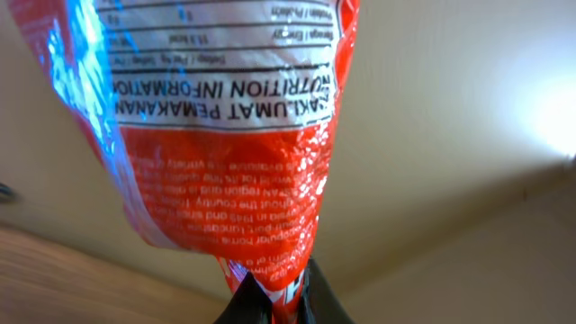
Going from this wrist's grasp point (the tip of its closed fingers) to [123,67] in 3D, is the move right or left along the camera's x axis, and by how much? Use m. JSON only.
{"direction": "left", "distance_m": 0.033}

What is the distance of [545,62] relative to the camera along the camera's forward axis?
34.8 cm

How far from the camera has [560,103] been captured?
431mm

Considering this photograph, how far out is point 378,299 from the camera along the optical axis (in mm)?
677

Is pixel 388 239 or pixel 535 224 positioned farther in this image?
pixel 535 224

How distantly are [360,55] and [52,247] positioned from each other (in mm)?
317

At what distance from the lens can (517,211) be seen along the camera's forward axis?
0.68 metres

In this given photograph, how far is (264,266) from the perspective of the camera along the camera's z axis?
0.212ft

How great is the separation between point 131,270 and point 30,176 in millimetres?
153

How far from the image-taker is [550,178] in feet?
2.17

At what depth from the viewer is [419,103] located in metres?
0.32

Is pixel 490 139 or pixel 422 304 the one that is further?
pixel 422 304

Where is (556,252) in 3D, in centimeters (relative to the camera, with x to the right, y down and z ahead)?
(57.8, 19.4, 61.6)

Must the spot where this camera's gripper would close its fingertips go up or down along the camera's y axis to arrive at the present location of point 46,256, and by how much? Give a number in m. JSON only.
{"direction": "down", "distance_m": 0.046}

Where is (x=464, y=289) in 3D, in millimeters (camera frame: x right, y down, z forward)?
(396, 282, 637)

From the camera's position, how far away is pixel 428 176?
0.45 m

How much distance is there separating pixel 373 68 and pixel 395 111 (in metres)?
0.07

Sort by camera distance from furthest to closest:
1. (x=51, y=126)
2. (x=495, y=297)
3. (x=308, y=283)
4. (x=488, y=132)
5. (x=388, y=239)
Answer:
(x=495, y=297)
(x=388, y=239)
(x=488, y=132)
(x=51, y=126)
(x=308, y=283)

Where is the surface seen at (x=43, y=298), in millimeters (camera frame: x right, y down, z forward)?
(-188, 107, 225)

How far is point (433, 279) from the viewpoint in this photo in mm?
663

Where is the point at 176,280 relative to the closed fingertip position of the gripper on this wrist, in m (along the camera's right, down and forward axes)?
(-0.146, 0.126, 0.298)

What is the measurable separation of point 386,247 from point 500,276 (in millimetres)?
276

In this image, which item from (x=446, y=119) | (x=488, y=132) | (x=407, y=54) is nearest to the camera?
(x=407, y=54)

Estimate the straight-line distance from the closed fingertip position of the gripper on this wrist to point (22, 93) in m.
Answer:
0.21

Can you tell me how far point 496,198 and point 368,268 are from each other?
314 mm

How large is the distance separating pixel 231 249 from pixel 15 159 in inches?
9.43

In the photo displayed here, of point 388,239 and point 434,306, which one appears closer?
point 388,239
